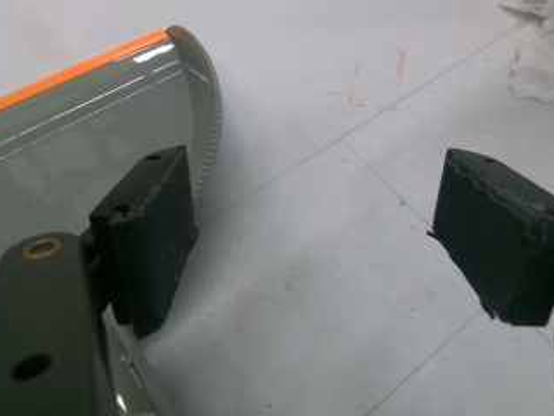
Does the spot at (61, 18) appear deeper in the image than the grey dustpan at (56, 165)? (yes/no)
yes
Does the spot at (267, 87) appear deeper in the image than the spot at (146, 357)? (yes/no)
yes
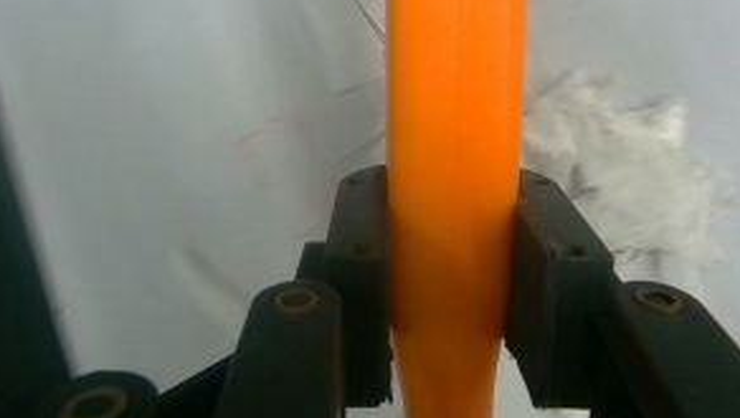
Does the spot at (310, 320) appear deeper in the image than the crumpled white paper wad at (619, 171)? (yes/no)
no
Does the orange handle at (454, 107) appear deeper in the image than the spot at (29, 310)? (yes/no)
no
